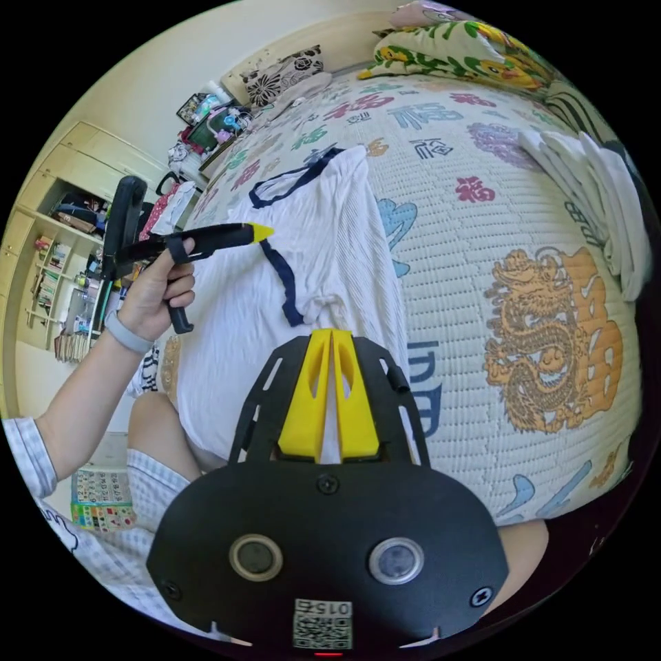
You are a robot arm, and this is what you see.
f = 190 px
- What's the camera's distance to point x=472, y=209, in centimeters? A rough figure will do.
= 15
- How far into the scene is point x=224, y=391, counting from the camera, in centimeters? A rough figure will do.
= 26
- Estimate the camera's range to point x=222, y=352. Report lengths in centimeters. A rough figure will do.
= 28
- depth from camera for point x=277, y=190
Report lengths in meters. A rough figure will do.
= 0.32
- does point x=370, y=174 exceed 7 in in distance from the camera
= Yep
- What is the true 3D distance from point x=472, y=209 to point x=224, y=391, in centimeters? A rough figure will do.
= 40
